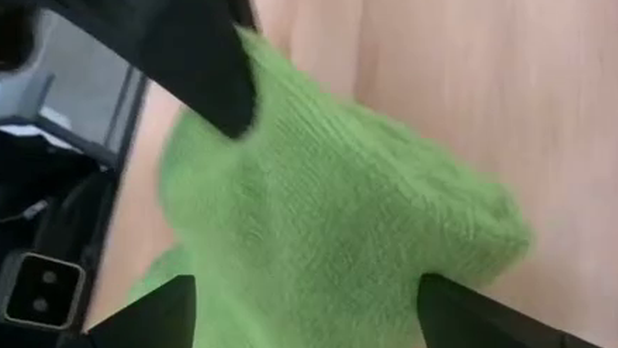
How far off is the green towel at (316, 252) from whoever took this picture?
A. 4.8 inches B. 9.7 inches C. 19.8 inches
A
